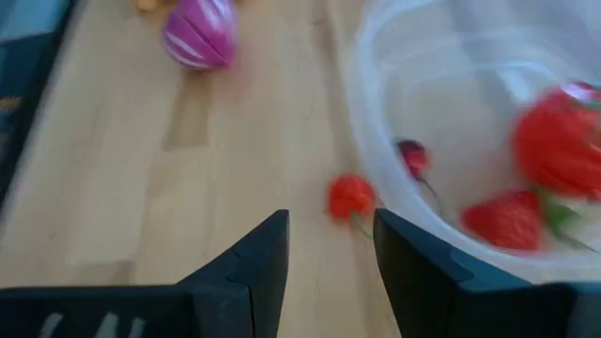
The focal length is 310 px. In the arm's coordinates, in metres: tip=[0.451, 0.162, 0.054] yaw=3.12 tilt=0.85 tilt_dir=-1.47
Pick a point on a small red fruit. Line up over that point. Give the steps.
Small red fruit: at (350, 196)
Going straight down, the gripper lands at: (340, 256)
Error right in the picture ≈ 0.007 m
Error up in the picture ≈ 0.028 m
Picture right, in the arm's axes = (cos(yaw), sin(yaw)) = (cos(3.12), sin(3.12)) = (-1.000, 0.022)
Picture up, in the arm's axes = (-sin(yaw), cos(yaw)) = (-0.022, -1.000)
Move = error right * picture right + error up * picture up = 0.007 * (-1.000, 0.022) + 0.028 * (-0.022, -1.000) = (-0.008, -0.028) m
Target = tip + move = (0.451, 0.162) + (-0.008, -0.028) = (0.443, 0.134) m
Length of the move = sqrt((-0.008)^2 + (-0.028)^2) = 0.029 m
Lined up already (within 0.02 m)? 0.029 >= 0.02, so no
